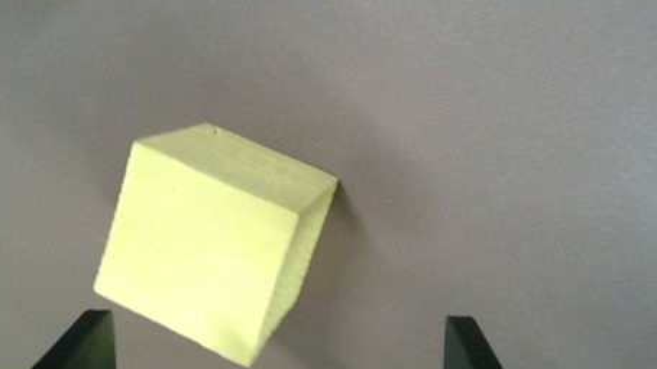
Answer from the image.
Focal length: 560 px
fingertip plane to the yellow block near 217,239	24mm
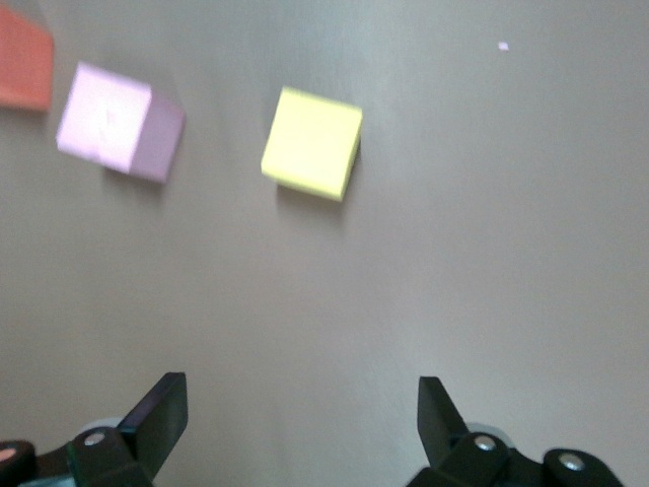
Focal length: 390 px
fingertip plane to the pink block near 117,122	138mm
